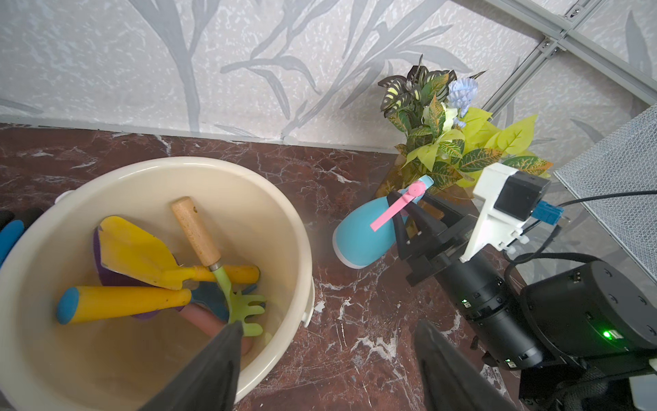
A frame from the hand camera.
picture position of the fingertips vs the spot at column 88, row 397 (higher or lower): Higher.
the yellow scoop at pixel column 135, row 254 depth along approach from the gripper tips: 4.6 in.
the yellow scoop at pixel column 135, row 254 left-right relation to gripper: Left.
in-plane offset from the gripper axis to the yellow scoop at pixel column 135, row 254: 7.3 in to the left, 2.1 in down.
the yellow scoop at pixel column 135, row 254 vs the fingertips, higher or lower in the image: Higher.
